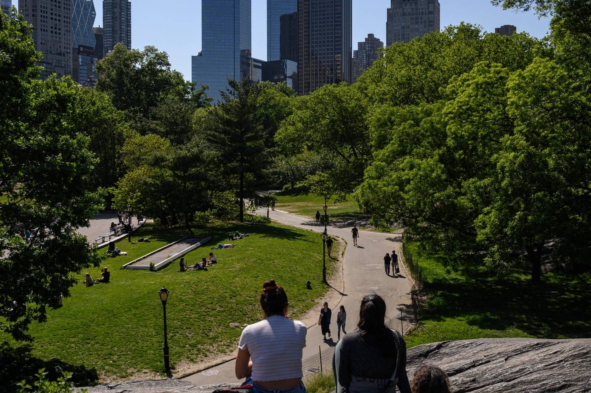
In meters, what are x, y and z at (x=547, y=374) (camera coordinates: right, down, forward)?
(4.08, 2.88, 8.60)

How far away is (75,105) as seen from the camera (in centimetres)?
1838

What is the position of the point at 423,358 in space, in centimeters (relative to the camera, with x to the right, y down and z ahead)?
(259, 327, 1071)

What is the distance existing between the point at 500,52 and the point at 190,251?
25482 mm

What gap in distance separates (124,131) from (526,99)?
1915 inches

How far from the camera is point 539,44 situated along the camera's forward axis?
26.6 meters

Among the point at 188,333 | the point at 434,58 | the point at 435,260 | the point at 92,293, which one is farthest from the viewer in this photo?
the point at 434,58

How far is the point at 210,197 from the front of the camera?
47.3 metres

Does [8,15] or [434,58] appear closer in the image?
[8,15]

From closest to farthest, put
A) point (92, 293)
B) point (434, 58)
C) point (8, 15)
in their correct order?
point (8, 15) → point (92, 293) → point (434, 58)

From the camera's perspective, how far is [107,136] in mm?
61451

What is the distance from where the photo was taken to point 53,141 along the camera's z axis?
1633cm

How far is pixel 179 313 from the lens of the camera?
78.5 ft

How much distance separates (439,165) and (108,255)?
894 inches

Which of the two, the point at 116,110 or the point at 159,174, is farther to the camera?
the point at 116,110

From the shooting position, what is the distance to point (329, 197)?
64649mm

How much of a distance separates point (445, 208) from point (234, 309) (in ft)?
37.7

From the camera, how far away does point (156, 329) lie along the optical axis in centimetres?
2200

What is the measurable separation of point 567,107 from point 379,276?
54.7 ft

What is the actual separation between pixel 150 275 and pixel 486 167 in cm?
1976

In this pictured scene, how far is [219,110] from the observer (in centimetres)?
4764

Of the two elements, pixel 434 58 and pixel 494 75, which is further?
pixel 434 58

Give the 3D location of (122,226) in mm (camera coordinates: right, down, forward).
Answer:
(-15966, 2753, 48661)
